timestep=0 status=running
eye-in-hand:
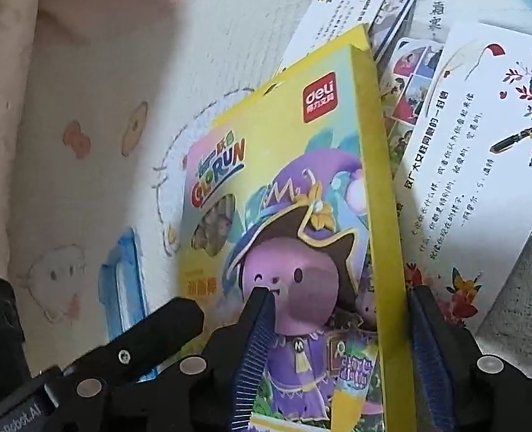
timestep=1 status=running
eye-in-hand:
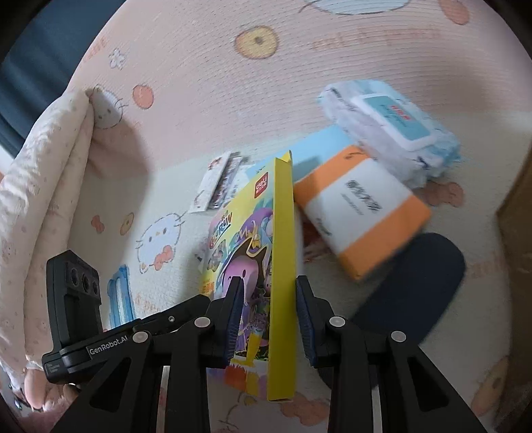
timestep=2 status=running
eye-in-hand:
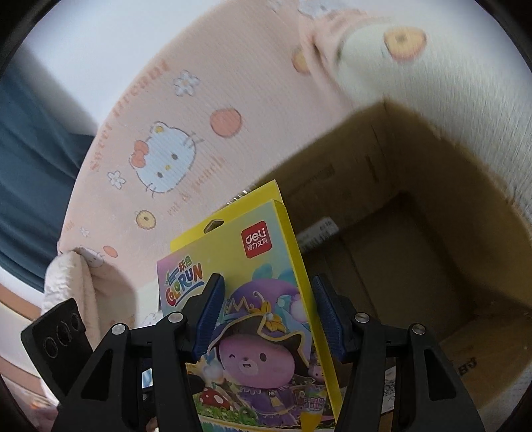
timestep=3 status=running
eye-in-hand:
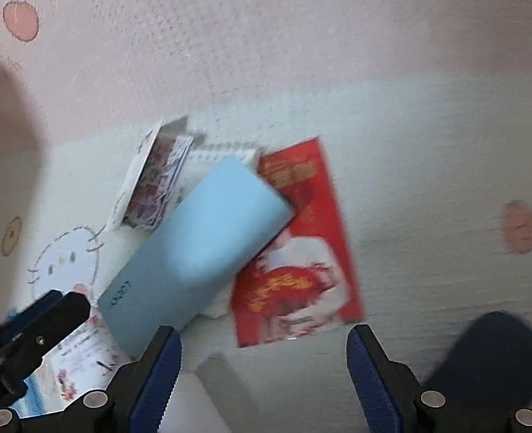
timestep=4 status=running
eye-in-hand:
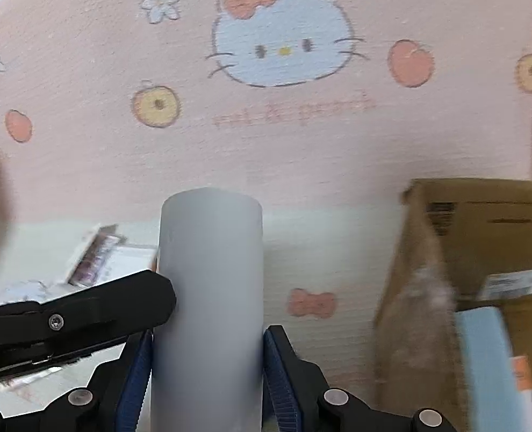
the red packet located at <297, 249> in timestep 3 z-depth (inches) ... 8.7
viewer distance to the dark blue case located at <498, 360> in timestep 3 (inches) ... 5.0
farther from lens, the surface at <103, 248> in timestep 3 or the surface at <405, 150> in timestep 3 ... surface at <103, 248> in timestep 3
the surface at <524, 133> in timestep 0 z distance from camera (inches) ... 3.6
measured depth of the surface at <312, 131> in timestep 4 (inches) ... 16.1
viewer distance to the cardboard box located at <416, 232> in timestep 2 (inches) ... 9.0
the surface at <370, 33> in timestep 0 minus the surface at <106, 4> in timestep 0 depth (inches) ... -9.6
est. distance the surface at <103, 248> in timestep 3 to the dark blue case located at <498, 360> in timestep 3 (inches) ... 12.2
